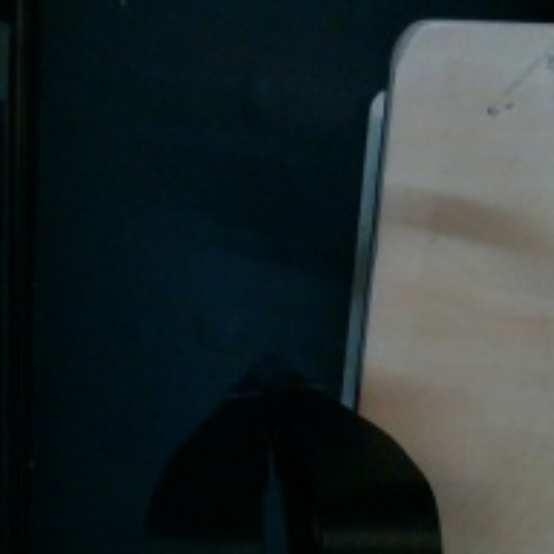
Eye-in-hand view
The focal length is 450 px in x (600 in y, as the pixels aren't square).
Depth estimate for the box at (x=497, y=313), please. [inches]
Around 5.2 inches
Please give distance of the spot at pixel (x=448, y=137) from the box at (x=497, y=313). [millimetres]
Around 40 millimetres
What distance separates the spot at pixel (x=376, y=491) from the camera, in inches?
Around 3.1 inches
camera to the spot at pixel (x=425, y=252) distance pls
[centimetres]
Around 13.2 centimetres
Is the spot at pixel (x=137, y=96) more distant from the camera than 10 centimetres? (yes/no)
Yes
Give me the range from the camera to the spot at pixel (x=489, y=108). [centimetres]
Around 12.7 centimetres
